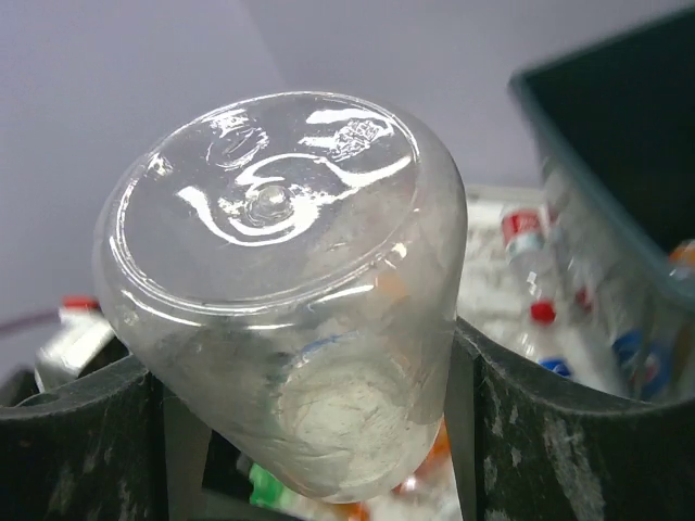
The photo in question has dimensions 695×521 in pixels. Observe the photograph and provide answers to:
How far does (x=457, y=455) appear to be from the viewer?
0.12m

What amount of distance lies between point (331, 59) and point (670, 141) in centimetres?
57.6

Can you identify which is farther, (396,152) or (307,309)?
(396,152)

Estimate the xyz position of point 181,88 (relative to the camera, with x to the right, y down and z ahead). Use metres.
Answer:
(-0.297, -0.308, 0.742)

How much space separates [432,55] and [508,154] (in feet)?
0.73

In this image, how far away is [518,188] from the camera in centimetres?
81.5

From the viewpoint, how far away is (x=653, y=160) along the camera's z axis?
491 millimetres

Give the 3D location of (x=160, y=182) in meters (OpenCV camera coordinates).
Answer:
(-0.049, -0.021, 0.108)

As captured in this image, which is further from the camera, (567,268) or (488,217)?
(488,217)

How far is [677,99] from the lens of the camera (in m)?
0.44

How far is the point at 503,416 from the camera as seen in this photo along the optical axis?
0.08 meters

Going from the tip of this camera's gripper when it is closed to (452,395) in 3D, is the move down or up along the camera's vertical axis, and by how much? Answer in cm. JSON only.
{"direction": "down", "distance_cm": 1.9}

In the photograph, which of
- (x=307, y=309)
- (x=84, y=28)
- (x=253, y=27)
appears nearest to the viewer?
(x=307, y=309)

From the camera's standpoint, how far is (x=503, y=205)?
2.615ft

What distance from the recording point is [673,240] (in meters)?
0.57

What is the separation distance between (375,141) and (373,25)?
0.70 meters

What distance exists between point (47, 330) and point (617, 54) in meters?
0.82

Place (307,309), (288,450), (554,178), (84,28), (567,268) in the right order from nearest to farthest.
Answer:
(307,309)
(288,450)
(554,178)
(567,268)
(84,28)

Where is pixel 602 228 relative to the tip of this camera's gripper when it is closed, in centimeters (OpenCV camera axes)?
(18.2, -4.4, 14.6)

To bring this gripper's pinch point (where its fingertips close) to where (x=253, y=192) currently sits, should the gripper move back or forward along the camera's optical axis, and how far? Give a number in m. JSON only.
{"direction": "back", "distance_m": 0.043}

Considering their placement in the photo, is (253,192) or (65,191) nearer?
(253,192)

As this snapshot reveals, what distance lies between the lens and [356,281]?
82 mm

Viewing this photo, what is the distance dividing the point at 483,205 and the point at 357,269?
783mm

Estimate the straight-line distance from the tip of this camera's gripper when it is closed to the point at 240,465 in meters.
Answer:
0.20

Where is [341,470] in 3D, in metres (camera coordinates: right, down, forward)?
(-0.003, 0.055, 0.113)

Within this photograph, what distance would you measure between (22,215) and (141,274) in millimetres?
662

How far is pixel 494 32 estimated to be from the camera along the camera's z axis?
2.021 feet
